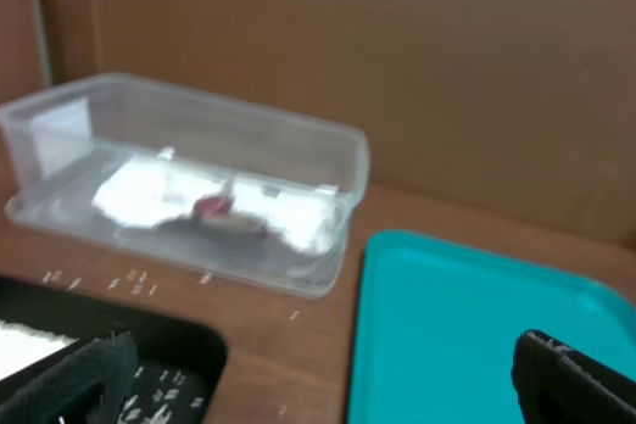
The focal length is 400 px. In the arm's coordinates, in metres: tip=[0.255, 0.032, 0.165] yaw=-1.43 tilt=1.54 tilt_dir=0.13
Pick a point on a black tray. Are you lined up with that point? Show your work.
Black tray: at (177, 344)
Where the gripper would land, going straight down: below the image
Error right in the image ~ -0.067 m
Error up in the image ~ 0.120 m
Image right, in the arm's axes = (cos(yaw), sin(yaw)) = (cos(-1.43), sin(-1.43)) = (0.140, -0.990)
Image up, in the arm's axes = (-sin(yaw), cos(yaw)) = (0.990, 0.140)
Move = error right * image right + error up * image up = -0.067 * (0.140, -0.990) + 0.120 * (0.990, 0.140) = (0.109, 0.083) m
Goal = tip + move = (0.255, 0.032) + (0.109, 0.083) = (0.364, 0.115) m
Length of the move = sqrt(0.109**2 + 0.083**2) = 0.137 m
Lined up (within 0.02 m)? 0.137 >= 0.02, so no
